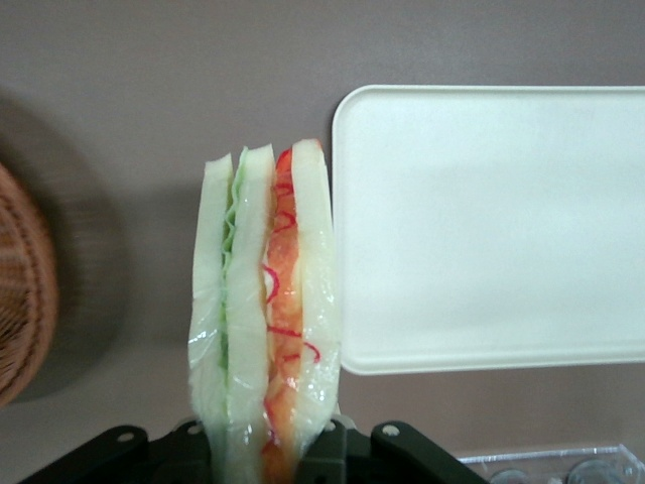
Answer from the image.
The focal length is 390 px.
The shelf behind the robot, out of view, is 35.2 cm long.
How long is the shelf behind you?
35.2 cm

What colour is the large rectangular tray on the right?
The large rectangular tray is white.

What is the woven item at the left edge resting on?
The woven item is resting on a flat tabletop-like surface.

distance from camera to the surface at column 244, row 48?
Around 312 mm.

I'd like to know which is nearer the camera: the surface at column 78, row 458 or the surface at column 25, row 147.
The surface at column 78, row 458.

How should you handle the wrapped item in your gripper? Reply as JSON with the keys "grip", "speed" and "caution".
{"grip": "light and even", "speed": "slow", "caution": "avoid squeezing, as the soft bread and filling could be crushed"}

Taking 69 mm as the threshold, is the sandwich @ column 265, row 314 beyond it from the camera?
Yes.

